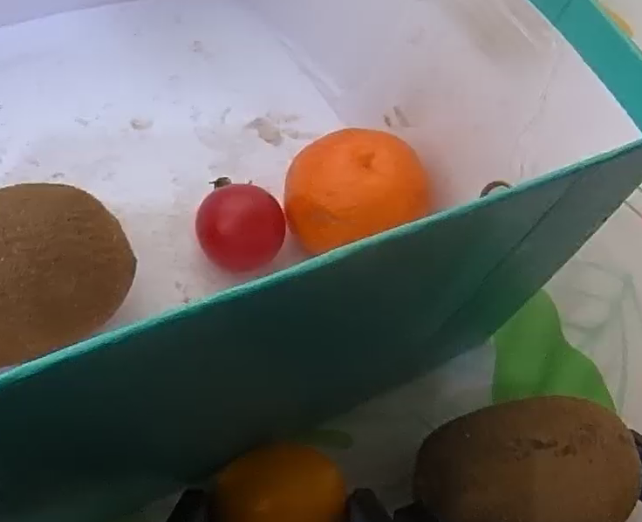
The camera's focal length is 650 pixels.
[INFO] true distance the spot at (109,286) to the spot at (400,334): 0.075 m
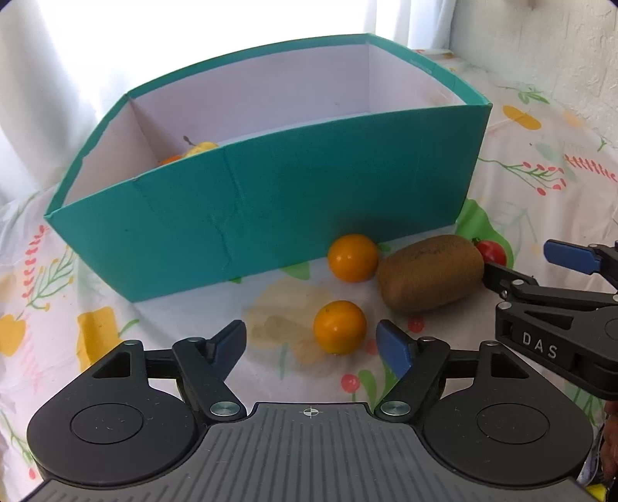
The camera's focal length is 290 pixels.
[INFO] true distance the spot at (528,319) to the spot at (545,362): 0.023 m
